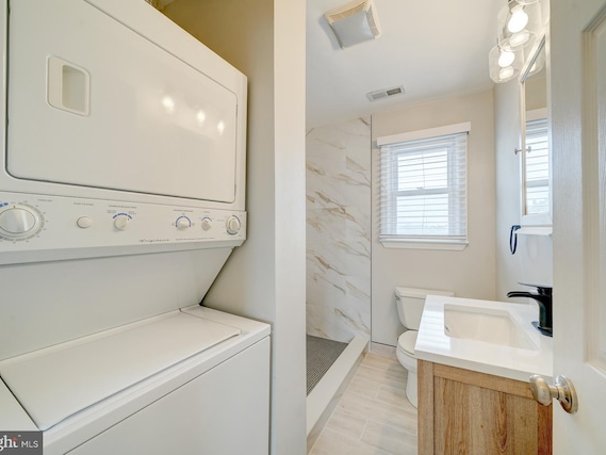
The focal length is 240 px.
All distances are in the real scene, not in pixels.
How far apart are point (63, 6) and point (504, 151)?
235 cm

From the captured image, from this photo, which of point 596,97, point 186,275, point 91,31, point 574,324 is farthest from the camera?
point 186,275

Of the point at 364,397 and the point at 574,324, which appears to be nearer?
the point at 574,324

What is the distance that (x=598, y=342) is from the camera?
1.45ft

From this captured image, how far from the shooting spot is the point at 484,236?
2083 mm

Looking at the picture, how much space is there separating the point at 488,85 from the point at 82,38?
269cm

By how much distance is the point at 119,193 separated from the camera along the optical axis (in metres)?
0.65

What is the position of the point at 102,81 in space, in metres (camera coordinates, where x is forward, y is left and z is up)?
(0.61, 0.50, 0.36)

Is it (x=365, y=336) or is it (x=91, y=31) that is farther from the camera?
(x=365, y=336)

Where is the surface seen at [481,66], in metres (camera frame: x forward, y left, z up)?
(1.83, -1.40, 1.25)

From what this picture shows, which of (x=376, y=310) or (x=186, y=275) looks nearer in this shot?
(x=186, y=275)

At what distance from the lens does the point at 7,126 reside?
1.61ft

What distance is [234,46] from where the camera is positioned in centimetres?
107

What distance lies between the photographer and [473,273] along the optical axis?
2115 mm

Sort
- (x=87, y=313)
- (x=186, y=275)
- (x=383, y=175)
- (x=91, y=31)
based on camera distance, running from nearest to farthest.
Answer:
(x=91, y=31), (x=87, y=313), (x=186, y=275), (x=383, y=175)

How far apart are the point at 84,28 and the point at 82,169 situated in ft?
1.10

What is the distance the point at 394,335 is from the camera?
2.43m

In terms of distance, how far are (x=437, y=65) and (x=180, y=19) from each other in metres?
1.78

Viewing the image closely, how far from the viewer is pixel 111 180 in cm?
63

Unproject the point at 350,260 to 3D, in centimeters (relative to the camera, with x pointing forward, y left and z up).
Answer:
(269, -55, -37)

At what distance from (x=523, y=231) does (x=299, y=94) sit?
1389 mm

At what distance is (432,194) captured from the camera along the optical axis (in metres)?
2.30

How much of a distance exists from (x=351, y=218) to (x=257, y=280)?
6.06 ft
